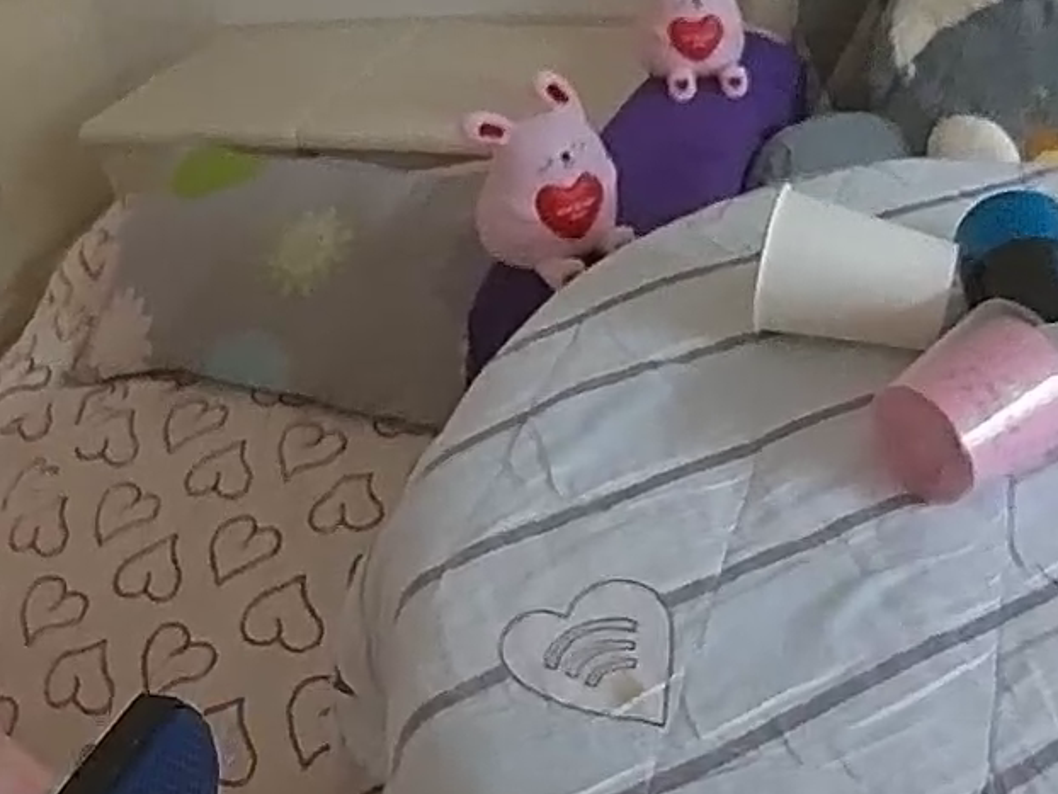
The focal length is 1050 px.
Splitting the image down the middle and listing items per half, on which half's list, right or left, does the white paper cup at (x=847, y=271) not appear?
left

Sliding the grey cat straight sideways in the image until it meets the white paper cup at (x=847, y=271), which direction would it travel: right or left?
left

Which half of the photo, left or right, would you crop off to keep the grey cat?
left

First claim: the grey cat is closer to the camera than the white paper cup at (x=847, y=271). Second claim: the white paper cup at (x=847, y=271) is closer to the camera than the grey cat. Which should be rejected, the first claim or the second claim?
the first claim

